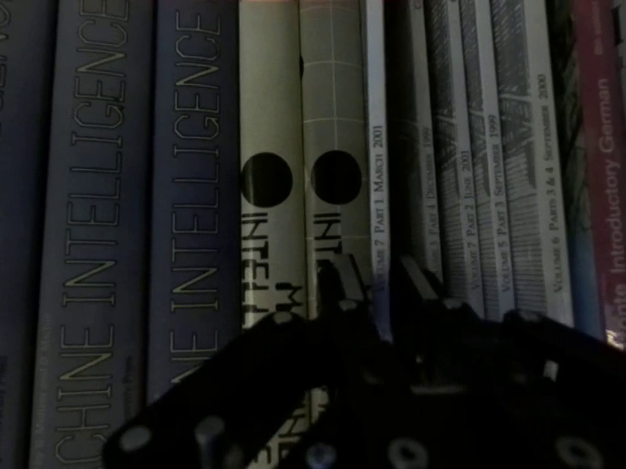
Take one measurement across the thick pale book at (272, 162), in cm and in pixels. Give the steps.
Physical span ≈ 2.7 cm
Opposite edges: (240, 163), (303, 162)
Apparent span = √((303 − 240)² + (163 − 162)²) = 63 px
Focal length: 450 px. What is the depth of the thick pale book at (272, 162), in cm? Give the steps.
Distance = focal length × physical span / apparent span = 450 × 2.7 / 63 = 19.3 cm
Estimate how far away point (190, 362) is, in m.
0.18
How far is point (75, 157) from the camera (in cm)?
17.6
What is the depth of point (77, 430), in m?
0.17
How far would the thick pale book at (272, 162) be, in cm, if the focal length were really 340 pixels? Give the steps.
Distance = focal length × physical span / apparent span = 340 × 2.7 / 63 = 14.6 cm
